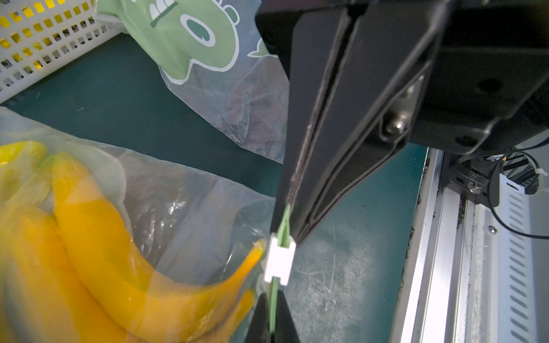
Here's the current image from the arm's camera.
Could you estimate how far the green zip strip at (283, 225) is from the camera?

0.075 metres.

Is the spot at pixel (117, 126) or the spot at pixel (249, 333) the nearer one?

The spot at pixel (249, 333).

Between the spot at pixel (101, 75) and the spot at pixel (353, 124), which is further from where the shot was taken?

The spot at pixel (101, 75).

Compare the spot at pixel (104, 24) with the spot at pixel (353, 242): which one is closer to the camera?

The spot at pixel (353, 242).

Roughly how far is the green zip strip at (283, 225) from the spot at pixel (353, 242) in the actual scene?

0.150 metres.

